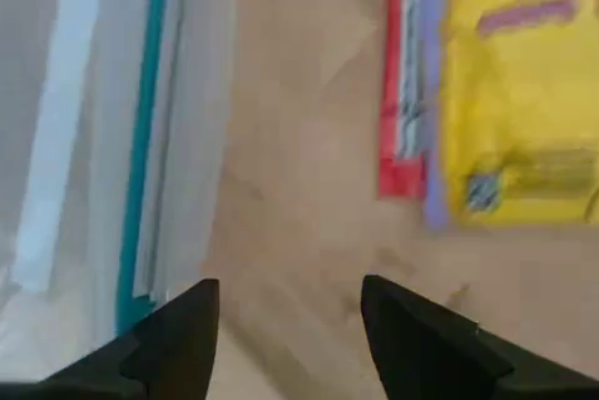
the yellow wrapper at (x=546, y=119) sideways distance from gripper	7.6 centimeters right
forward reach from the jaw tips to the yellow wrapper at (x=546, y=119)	2.8 centimeters
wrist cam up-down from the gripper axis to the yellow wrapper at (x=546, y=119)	4.3 centimeters up
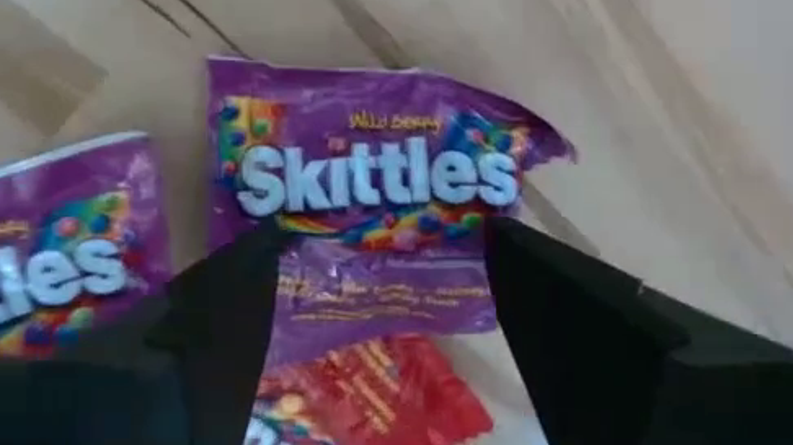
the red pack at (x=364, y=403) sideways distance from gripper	0.4 centimeters left
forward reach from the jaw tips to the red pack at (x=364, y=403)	0.7 centimeters
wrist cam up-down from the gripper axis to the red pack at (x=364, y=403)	4.8 centimeters down
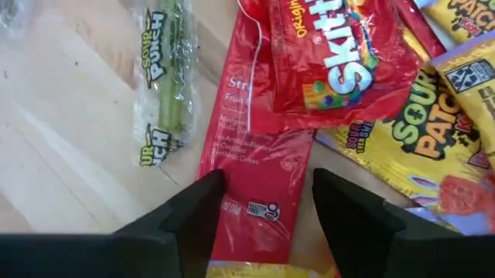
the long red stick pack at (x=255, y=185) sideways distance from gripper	0.7 centimeters left
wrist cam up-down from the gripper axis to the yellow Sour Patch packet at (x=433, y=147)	2.1 centimeters up
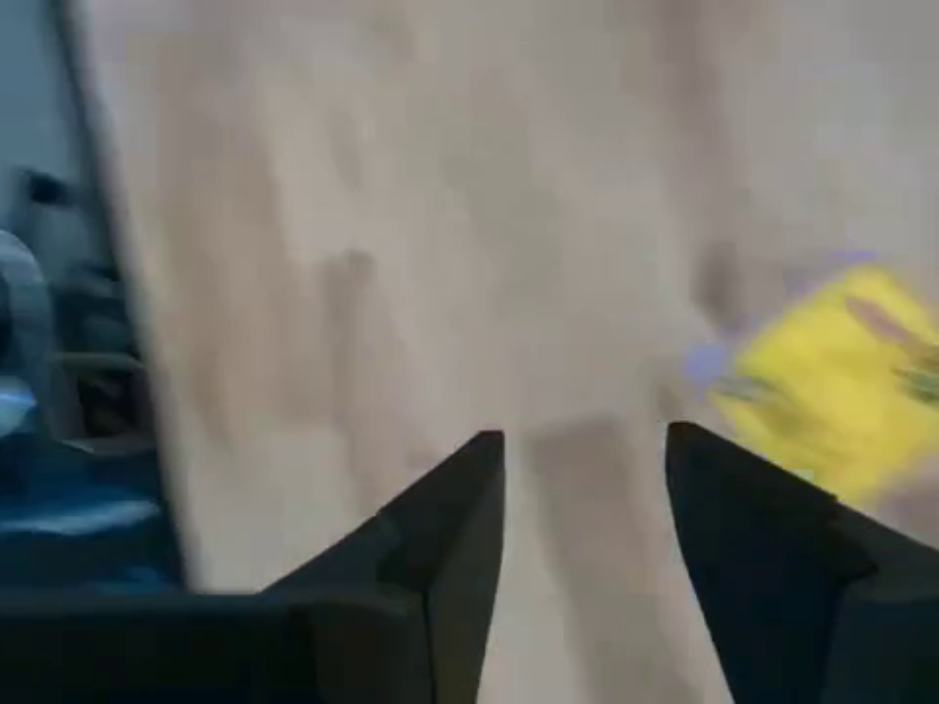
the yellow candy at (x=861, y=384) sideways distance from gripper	11.2 centimeters right
